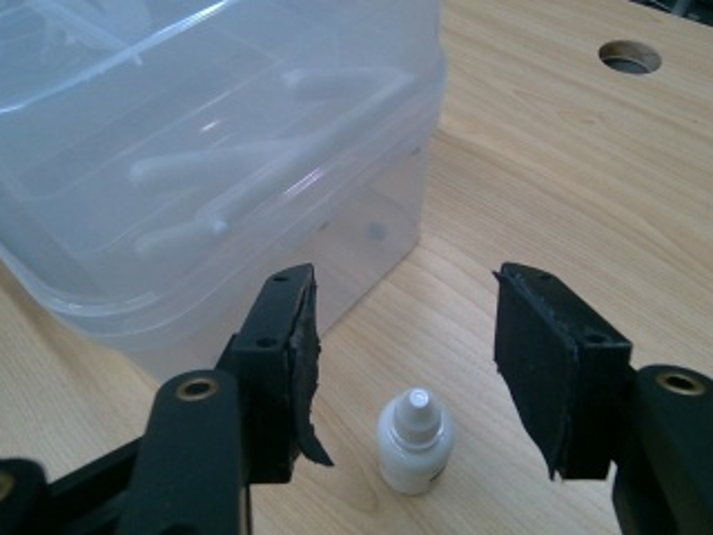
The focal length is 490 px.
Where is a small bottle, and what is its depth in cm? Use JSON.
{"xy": [415, 422], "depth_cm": 16.1}
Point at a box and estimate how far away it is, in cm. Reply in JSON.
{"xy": [172, 146], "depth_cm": 13.8}
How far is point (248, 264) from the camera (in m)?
0.171
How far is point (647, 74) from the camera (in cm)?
38.5
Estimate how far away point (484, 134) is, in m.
0.352
